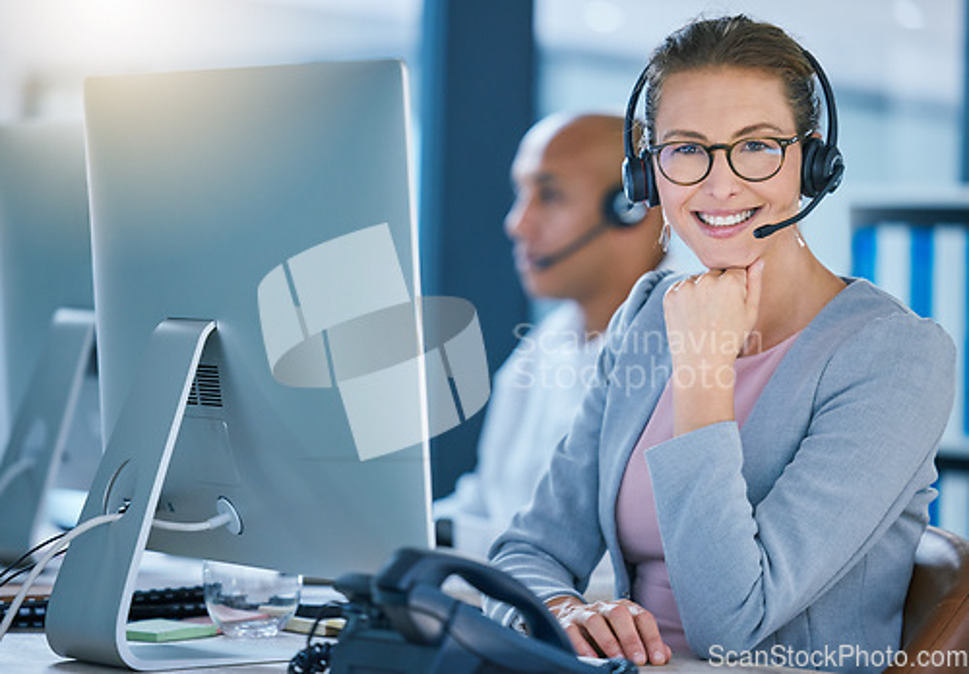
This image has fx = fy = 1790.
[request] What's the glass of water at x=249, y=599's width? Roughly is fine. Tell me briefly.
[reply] To fit around the glass of water at x=249, y=599, the fingers should spread 8 centimeters.
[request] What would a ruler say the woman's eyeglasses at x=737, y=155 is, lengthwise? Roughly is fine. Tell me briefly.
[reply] A ruler laid along the woman's eyeglasses at x=737, y=155 would read about 13 centimeters.
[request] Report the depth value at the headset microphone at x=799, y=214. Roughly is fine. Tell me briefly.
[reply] The z-distance from the camera to the headset microphone at x=799, y=214 is 158 centimeters.
